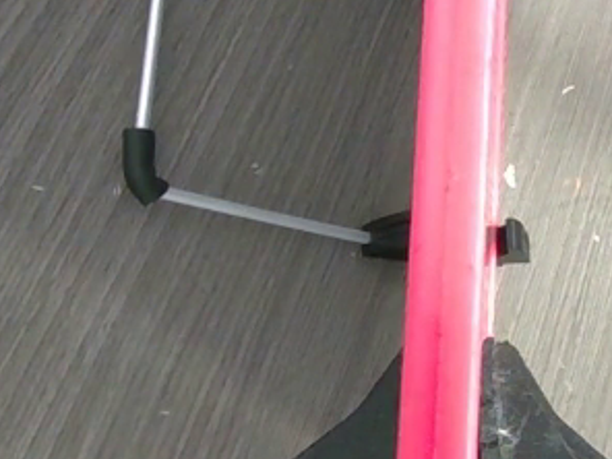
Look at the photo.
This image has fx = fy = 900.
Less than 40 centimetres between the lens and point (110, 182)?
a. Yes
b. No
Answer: a
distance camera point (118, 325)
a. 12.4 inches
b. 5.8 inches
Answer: a
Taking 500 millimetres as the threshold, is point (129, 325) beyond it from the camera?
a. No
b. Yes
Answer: a
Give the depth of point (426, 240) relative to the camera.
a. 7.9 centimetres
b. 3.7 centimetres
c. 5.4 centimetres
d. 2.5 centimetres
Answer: a
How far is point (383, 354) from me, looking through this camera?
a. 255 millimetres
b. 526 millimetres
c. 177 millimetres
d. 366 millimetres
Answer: d
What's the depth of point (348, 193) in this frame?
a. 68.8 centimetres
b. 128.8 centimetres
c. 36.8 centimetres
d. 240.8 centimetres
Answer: c
